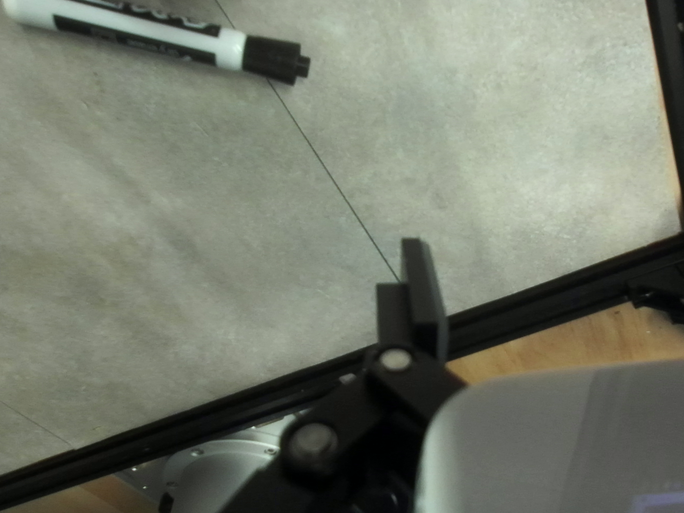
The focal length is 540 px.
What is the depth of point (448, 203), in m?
0.282
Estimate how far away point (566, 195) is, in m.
0.282
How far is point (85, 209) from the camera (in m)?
0.270
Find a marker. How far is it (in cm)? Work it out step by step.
Position in the image: (150, 30)
Edges: (150, 51), (159, 12)
Span in pixels = sqrt((159 - 150)**2 + (51 - 12)**2) = 40 px
Actual span ~ 1.5 cm
Depth = focal length * actual span / span in pixels = 540 * 1.5 / 40 = 20.2 cm
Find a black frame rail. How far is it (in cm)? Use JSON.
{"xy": [546, 304], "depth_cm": 30.7}
